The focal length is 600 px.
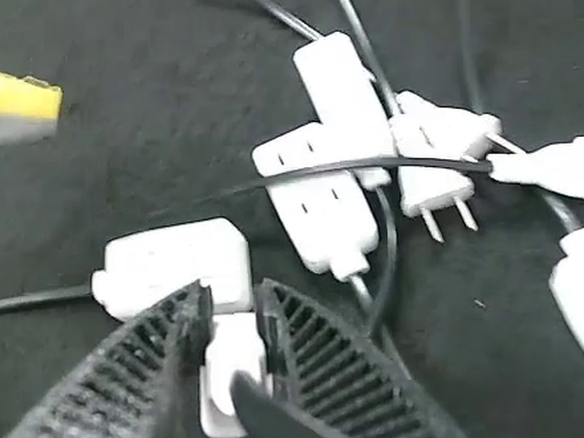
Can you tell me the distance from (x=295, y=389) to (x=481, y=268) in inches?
5.07

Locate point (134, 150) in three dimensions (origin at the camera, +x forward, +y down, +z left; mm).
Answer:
(246, -28, 65)

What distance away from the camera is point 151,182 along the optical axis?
0.785 feet

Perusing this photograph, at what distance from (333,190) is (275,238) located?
2.9 centimetres

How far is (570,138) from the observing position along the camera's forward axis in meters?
0.224

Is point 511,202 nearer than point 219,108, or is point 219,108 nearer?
point 511,202

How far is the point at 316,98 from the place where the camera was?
0.227m

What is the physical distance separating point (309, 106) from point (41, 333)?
0.440 ft

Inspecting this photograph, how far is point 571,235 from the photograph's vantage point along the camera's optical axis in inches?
7.79

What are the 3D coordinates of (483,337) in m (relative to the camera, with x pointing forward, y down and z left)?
(0.201, 0.039, -0.062)

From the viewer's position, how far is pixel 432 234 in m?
0.216

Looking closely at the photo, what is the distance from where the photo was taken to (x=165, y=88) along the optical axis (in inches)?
10.09

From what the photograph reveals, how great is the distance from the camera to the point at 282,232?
22.4 centimetres

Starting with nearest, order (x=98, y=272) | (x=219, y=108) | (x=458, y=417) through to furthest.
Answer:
(x=458, y=417)
(x=98, y=272)
(x=219, y=108)

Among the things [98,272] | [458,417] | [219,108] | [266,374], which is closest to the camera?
[266,374]

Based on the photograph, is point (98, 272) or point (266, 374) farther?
point (98, 272)

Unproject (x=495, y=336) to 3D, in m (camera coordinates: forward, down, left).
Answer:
(0.201, 0.038, -0.066)

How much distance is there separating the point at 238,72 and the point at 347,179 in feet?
0.251

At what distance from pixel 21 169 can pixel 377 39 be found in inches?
6.26

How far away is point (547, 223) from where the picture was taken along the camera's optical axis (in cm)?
21.2

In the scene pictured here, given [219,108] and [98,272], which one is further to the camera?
[219,108]

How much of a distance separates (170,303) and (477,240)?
12.9 cm

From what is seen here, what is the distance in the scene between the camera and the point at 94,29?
275 mm
